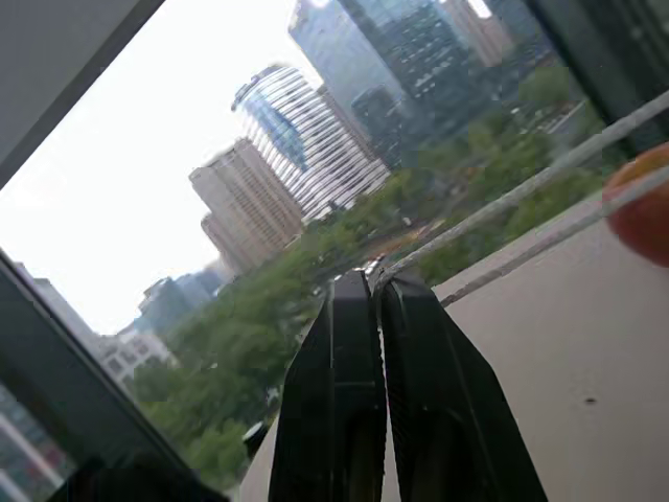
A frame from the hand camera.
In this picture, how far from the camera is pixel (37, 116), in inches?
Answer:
35.8 in.
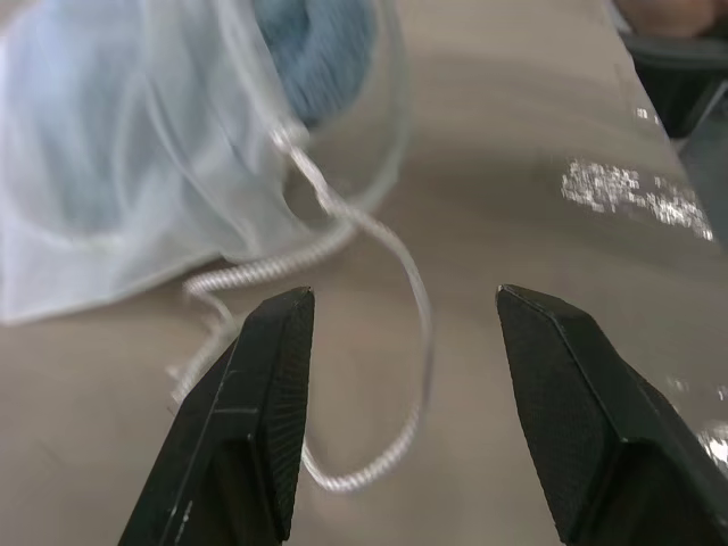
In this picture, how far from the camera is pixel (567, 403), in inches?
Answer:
2.6 in.
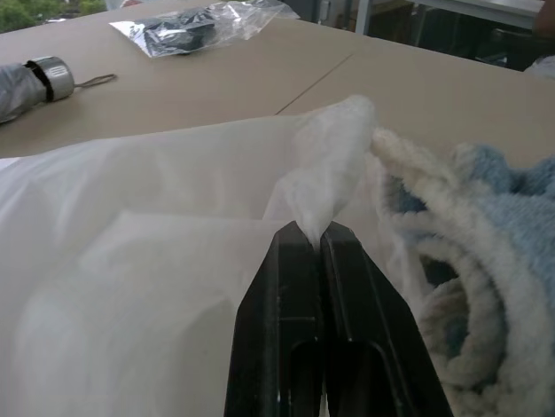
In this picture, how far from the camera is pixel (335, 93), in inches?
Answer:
15.5 in.
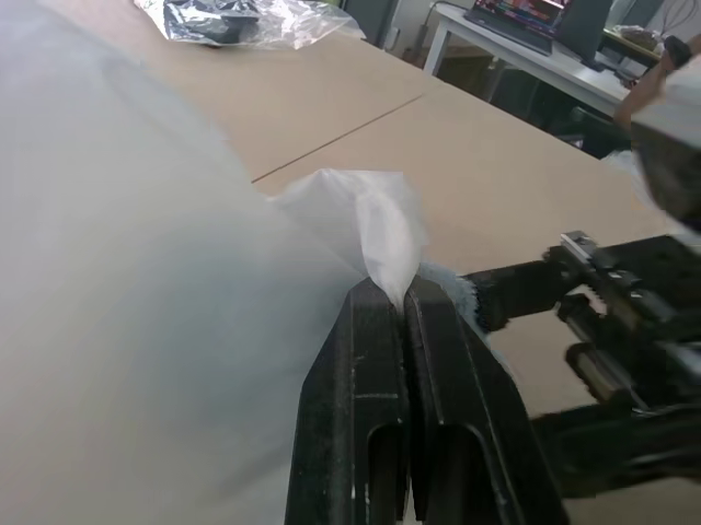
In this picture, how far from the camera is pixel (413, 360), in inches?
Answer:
2.6 in.
